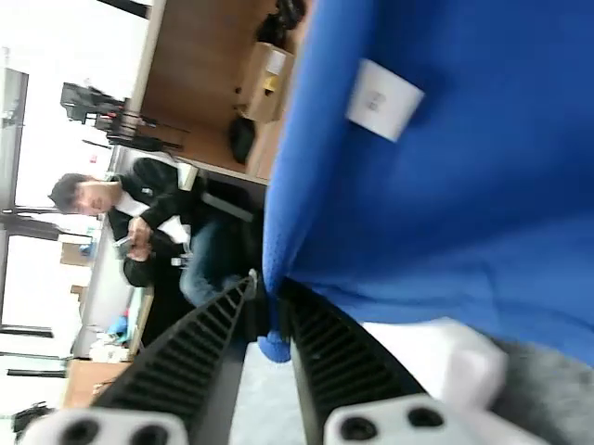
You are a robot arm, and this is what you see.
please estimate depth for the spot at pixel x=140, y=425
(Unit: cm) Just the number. 7.1
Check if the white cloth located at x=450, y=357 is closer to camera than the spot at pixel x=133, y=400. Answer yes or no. no
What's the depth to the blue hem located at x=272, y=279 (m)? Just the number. 0.132
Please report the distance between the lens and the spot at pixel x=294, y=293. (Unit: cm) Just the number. 12.1
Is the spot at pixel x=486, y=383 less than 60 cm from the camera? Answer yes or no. yes
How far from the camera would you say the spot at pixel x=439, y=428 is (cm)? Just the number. 7.1
